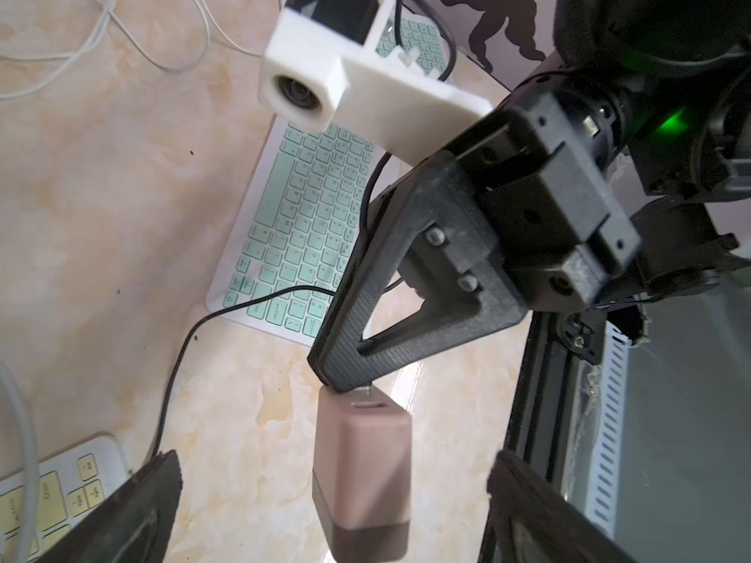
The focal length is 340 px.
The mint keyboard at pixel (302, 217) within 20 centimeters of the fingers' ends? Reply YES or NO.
NO
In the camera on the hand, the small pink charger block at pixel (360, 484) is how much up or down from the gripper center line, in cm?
Down: 1.2 centimeters
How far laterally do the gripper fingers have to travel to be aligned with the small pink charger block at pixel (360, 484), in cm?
Right: 0.9 centimeters
